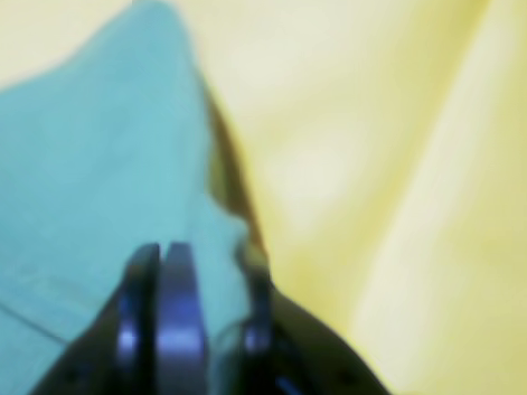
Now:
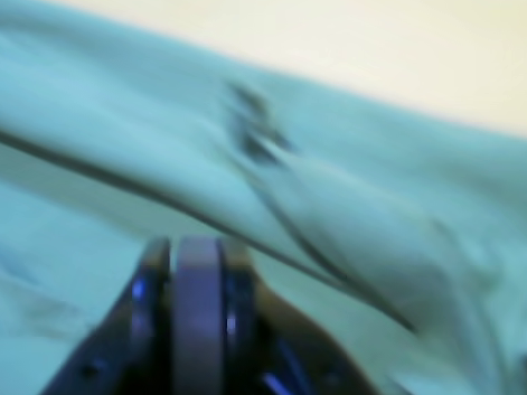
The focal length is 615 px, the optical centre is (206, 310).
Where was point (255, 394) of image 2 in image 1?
on the gripper
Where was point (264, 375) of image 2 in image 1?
on the gripper
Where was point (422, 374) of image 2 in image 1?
out of view
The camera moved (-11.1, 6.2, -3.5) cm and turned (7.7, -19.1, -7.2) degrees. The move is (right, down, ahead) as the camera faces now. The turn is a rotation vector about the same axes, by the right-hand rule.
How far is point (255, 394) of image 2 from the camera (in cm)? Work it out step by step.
Same point in image 1: it moves with the camera, so can't triangulate
Depth by eye ≈ 9.5 cm
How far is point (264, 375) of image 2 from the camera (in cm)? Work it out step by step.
Same point in image 1: it moves with the camera, so can't triangulate
Depth by eye ≈ 9.4 cm
